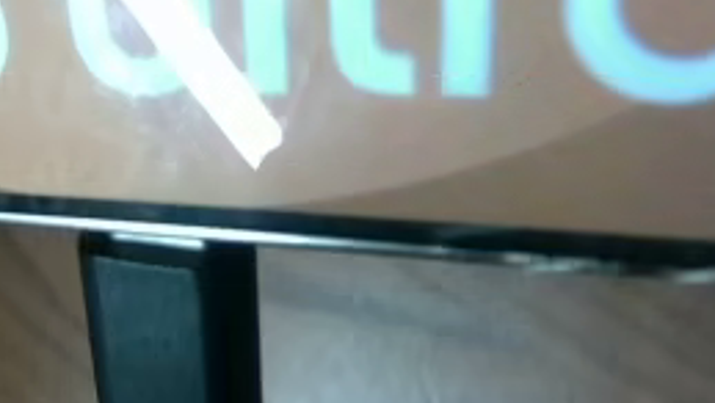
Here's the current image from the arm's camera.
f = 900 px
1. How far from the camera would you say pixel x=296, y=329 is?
Approx. 290 mm
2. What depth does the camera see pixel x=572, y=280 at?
Approx. 266 mm
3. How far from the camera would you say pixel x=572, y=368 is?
Approx. 267 mm
